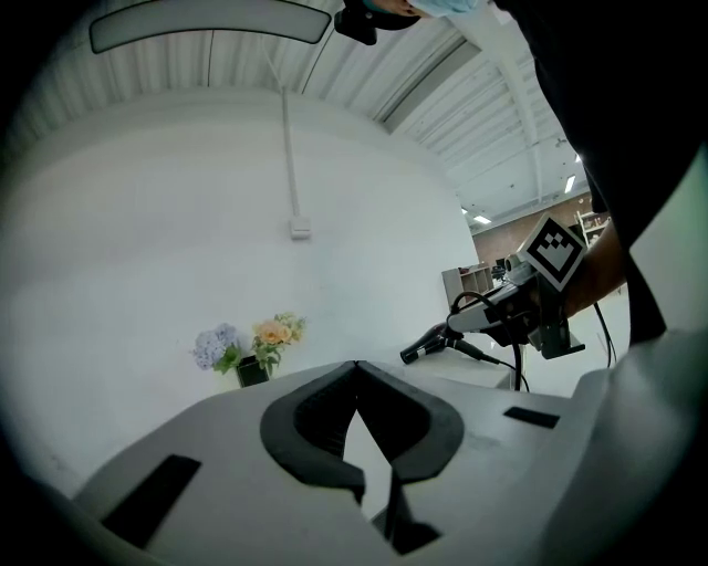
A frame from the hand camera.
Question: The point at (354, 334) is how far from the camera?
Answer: 76.1 centimetres

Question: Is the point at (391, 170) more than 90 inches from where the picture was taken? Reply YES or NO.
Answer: NO

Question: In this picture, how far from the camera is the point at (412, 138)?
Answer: 172.4 centimetres

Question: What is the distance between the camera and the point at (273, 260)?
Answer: 65.1 centimetres

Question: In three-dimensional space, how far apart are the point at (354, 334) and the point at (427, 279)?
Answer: 69.0 centimetres

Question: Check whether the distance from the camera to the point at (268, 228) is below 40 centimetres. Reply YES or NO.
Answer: NO

